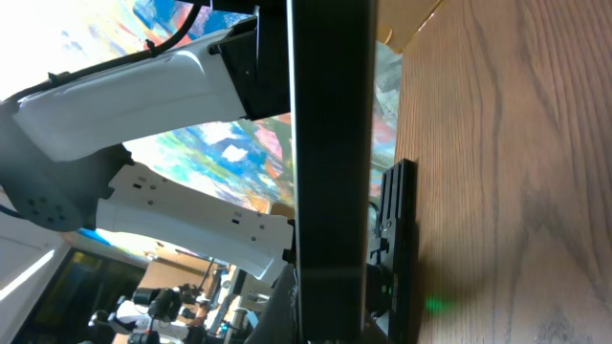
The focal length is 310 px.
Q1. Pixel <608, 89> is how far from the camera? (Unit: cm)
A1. 24.9 centimetres

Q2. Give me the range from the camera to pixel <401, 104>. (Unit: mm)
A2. 610 millimetres

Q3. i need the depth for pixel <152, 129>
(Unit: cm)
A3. 24.5 centimetres

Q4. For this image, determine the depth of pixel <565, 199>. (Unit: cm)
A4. 24.8 centimetres

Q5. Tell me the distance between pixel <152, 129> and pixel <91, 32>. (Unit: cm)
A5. 88.8 centimetres

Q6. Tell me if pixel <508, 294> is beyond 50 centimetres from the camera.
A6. no

